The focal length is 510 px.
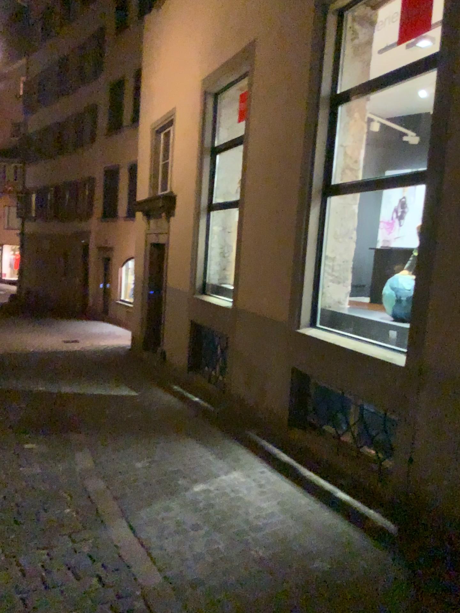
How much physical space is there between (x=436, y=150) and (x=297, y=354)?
2.31m

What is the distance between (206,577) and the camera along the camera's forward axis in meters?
2.79

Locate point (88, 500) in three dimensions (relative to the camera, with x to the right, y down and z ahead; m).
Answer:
(-1.01, 1.45, 3.66)

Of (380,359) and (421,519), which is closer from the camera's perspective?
(421,519)

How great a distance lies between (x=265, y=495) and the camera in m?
3.85

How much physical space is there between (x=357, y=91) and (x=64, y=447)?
4.16 meters

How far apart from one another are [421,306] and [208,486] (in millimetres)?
2119

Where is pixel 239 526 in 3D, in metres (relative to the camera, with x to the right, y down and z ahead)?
(0.07, 1.50, 3.36)

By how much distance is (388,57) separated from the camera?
4129 millimetres

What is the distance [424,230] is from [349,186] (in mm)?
1178

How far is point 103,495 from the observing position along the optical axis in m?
3.75

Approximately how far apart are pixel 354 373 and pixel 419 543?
4.48 ft

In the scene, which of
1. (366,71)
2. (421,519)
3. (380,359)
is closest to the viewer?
(421,519)

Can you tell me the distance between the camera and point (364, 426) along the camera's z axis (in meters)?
4.15

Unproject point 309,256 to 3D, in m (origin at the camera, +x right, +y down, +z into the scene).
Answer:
(0.78, -0.43, 4.97)

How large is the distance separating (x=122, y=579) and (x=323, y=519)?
143cm

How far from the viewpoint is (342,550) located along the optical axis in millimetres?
3096

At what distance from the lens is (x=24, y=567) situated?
9.11 feet

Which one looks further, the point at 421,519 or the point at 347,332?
the point at 347,332

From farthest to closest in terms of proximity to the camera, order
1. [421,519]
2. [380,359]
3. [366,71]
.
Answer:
[366,71]
[380,359]
[421,519]

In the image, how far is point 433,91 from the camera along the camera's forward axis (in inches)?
133

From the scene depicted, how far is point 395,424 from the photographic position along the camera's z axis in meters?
3.74
